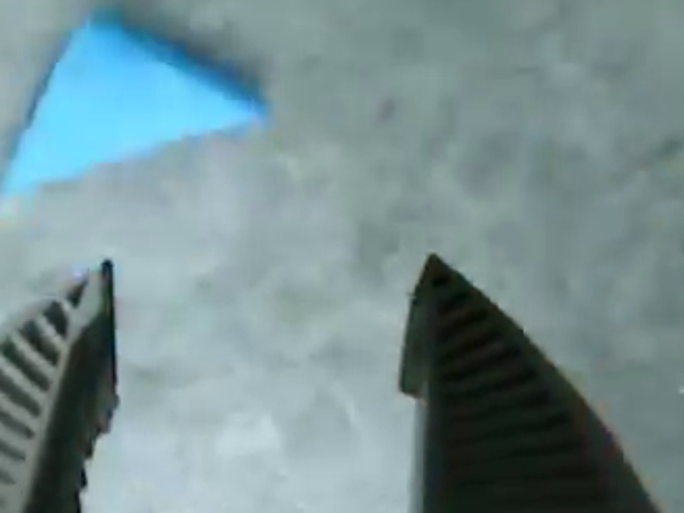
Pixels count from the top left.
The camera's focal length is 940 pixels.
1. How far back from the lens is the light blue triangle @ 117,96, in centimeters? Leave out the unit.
15.4
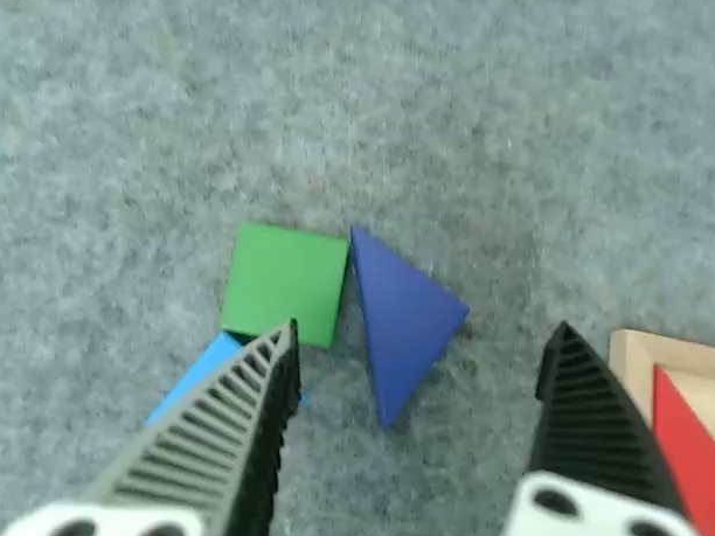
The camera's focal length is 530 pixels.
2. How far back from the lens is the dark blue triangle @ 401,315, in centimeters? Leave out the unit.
16.9
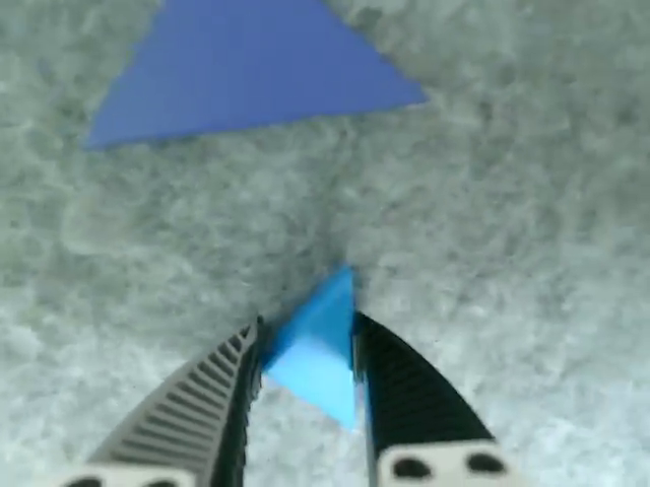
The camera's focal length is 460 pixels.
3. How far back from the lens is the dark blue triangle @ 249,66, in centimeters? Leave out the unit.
8.7
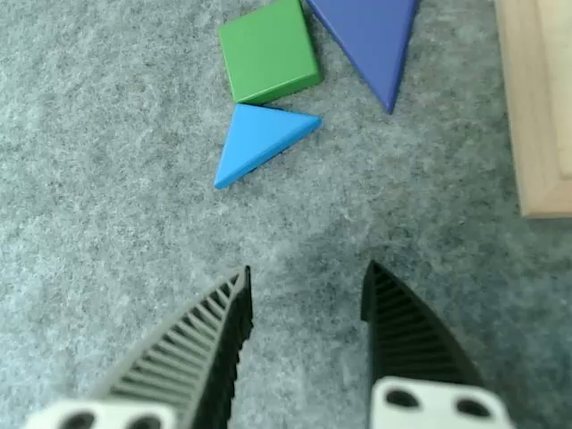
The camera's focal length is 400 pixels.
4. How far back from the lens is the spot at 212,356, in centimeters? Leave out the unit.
8.8
